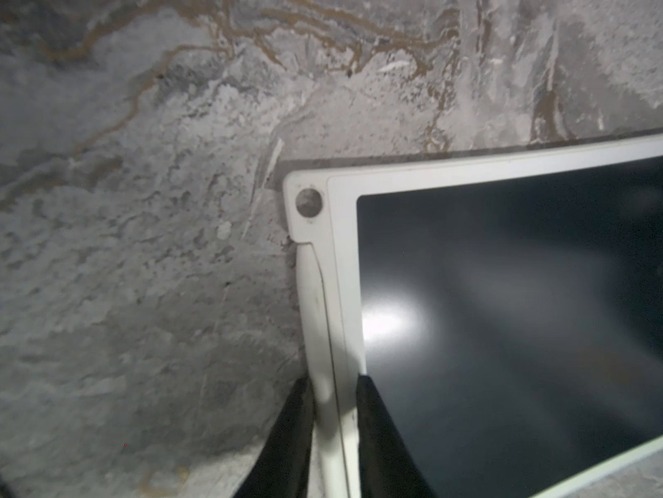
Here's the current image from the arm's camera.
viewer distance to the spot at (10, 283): 2.6 in
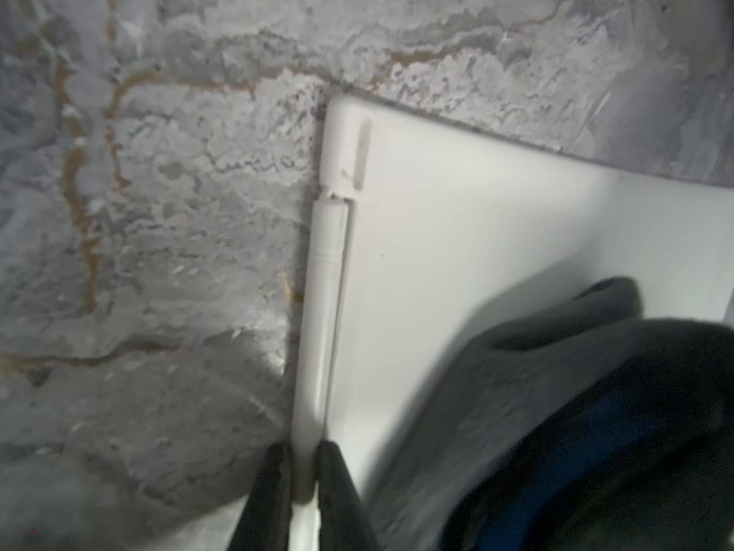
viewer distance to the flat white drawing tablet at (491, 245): 4.1 in
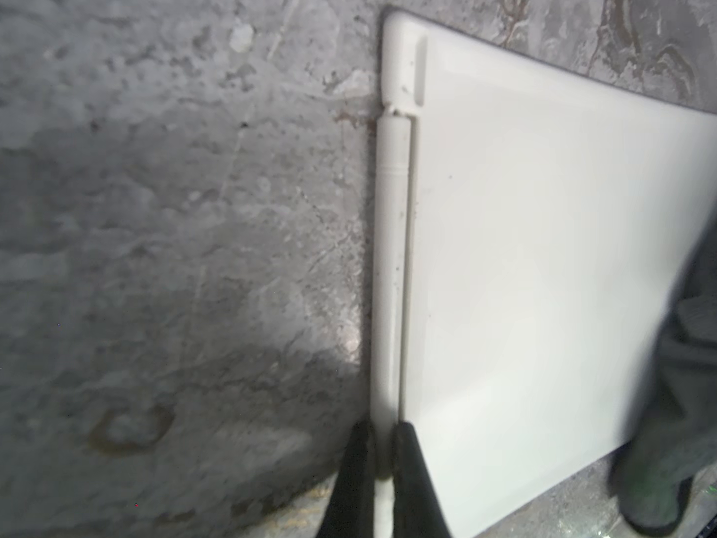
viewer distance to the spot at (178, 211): 2.5 in
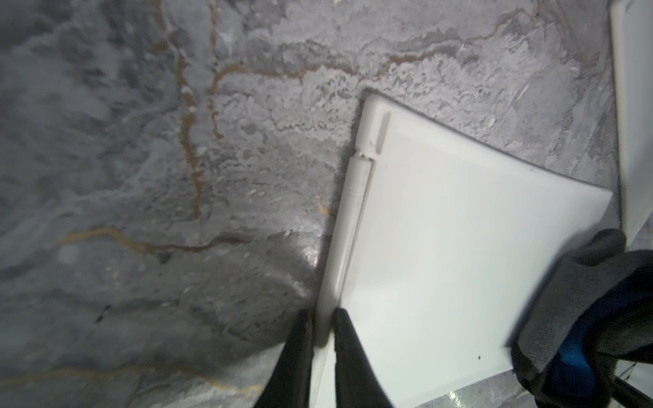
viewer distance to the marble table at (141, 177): 2.3 in
